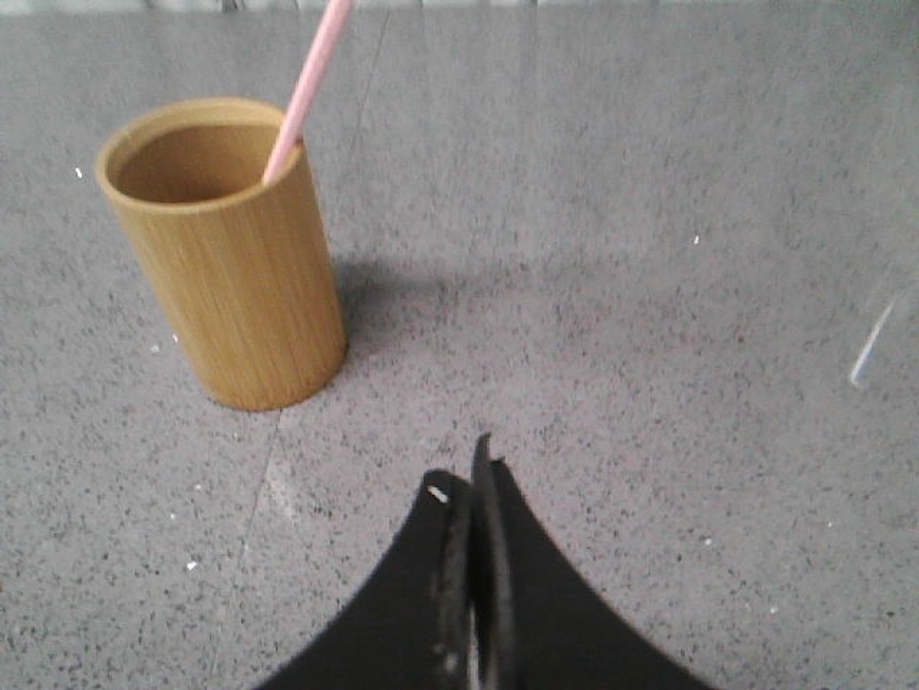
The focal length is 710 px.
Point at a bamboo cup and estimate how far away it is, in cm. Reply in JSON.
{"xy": [231, 250], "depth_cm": 28.1}
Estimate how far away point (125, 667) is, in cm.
28.0
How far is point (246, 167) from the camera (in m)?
0.333
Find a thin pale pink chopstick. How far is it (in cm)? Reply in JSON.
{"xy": [323, 53], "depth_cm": 26.2}
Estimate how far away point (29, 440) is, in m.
0.355
